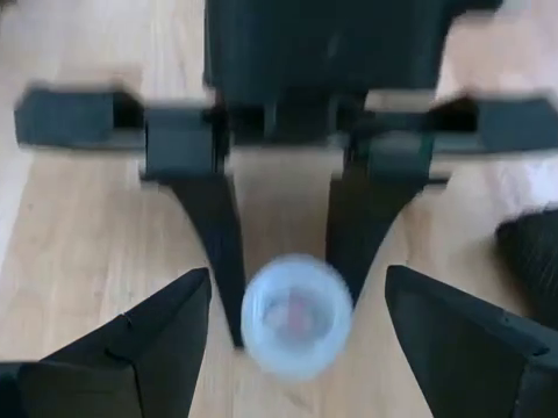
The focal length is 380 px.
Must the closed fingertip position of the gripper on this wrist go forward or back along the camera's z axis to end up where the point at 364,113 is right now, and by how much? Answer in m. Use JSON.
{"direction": "forward", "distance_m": 0.023}

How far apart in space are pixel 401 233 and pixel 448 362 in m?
0.105

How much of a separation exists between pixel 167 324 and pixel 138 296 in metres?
0.096

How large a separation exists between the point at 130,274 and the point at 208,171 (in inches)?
2.89

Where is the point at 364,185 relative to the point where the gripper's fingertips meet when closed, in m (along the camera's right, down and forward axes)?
(0.023, -0.029, 0.019)

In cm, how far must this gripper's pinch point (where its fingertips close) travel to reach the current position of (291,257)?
6.1

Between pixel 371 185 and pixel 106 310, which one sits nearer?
pixel 371 185

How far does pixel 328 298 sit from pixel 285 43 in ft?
0.217

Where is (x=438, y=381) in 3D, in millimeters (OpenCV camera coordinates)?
(35, 38, 82)

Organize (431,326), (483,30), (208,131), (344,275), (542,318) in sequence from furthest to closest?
(483,30)
(542,318)
(344,275)
(208,131)
(431,326)

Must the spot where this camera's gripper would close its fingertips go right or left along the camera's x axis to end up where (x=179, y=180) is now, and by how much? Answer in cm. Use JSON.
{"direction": "left", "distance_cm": 3.8}

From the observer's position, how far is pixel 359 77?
0.227 ft

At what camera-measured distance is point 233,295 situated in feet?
0.452

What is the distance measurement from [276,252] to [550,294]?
112 millimetres

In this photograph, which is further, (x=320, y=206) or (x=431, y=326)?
(x=320, y=206)

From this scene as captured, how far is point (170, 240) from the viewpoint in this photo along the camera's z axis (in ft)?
0.557

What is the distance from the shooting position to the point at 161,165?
0.117 m

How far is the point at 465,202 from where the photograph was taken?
18.9 cm

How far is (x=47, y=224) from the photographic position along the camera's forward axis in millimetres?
169

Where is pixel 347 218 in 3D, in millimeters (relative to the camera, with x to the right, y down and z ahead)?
(25, 4, 139)

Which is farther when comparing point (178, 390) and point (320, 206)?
point (320, 206)

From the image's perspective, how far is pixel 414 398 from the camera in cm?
14.7

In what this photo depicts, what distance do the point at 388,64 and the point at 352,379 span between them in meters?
0.124

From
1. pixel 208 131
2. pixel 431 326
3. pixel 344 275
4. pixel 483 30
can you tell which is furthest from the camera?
pixel 483 30

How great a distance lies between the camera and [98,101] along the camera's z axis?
116 millimetres

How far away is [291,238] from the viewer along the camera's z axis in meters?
0.175

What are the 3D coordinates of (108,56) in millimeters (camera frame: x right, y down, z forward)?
(-100, -90, 217)
